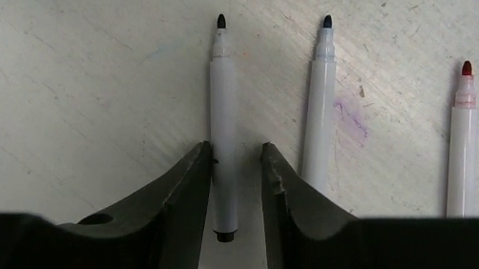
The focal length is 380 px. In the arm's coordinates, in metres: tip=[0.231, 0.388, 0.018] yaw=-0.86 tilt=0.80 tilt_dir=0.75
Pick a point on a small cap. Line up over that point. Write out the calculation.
Small cap: pixel (222, 237)
Going straight down, the gripper lands at: (235, 152)
Gap right in the picture: about -0.005 m
Gap up in the picture: about -0.035 m
Picture right, in the arm's axes = (cos(yaw), sin(yaw)) = (cos(-0.86), sin(-0.86)) = (0.652, -0.758)
Picture up, in the arm's axes = (-sin(yaw), cos(yaw)) = (0.758, 0.652)
Move = gap right * picture right + gap up * picture up = -0.005 * (0.652, -0.758) + (-0.035) * (0.758, 0.652) = (-0.030, -0.019) m
Goal = tip + move = (0.231, 0.388) + (-0.030, -0.019) = (0.201, 0.369) m
Length of the move = sqrt((-0.030)^2 + (-0.019)^2) = 0.036 m
Lined up before moving (within 0.02 m)? 0.036 >= 0.02, so no
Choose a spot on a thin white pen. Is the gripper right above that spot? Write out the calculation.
Thin white pen: pixel (315, 160)
Going straight down, the gripper lands at: (235, 152)
Gap right in the picture: about 0.031 m
Gap up in the picture: about -0.002 m
Picture right, in the arm's axes = (cos(yaw), sin(yaw)) = (cos(-0.86), sin(-0.86)) = (0.652, -0.758)
Picture up, in the arm's axes = (-sin(yaw), cos(yaw)) = (0.758, 0.652)
Move = gap right * picture right + gap up * picture up = 0.031 * (0.652, -0.758) + (-0.002) * (0.758, 0.652) = (0.019, -0.025) m
Goal = tip + move = (0.231, 0.388) + (0.019, -0.025) = (0.250, 0.363) m
Length of the move = sqrt(0.019^2 + (-0.025)^2) = 0.031 m
Lined up (within 0.02 m)? 0.031 >= 0.02, so no
